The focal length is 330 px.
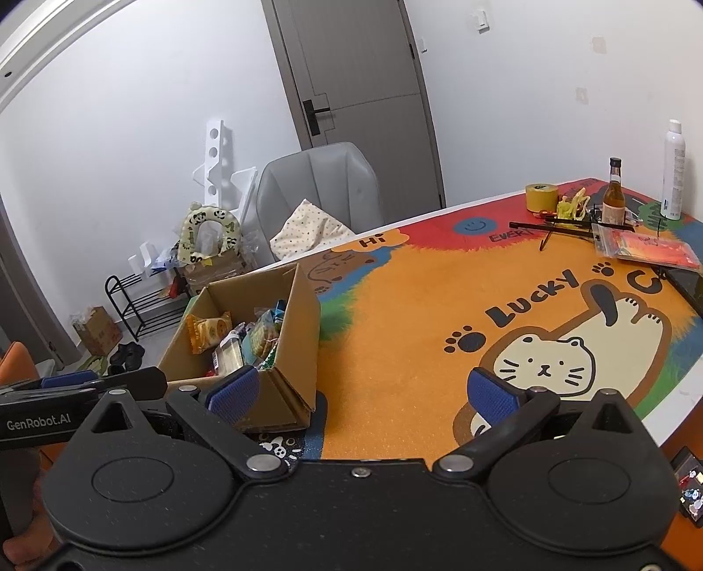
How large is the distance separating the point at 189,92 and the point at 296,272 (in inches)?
73.98

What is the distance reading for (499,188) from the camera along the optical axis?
1.451 m

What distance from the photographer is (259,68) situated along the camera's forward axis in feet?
5.148

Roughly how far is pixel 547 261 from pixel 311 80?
5.918ft

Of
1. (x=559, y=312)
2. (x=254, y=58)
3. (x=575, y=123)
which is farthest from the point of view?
(x=254, y=58)

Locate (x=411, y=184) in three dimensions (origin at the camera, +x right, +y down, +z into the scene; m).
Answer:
(0.341, -0.714, 2.116)

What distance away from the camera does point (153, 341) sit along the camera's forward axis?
195.5cm

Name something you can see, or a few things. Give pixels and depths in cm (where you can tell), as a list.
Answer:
- snacks [237, 338]
- box [289, 316]: 33.6 cm
- phone [685, 286]
- orange mat [418, 330]: 42.1 cm

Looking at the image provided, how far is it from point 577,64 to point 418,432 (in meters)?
1.098

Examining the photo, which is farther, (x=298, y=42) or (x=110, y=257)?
(x=110, y=257)

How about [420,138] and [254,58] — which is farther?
[420,138]

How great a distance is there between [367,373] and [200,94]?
199.0 centimetres

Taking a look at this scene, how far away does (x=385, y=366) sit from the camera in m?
0.381

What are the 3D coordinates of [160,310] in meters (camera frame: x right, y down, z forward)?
(-1.448, 0.143, 2.073)

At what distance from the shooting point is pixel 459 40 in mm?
1198

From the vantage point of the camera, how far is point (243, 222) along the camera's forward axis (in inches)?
70.50

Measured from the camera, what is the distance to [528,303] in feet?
1.330

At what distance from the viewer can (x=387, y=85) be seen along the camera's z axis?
1771 mm
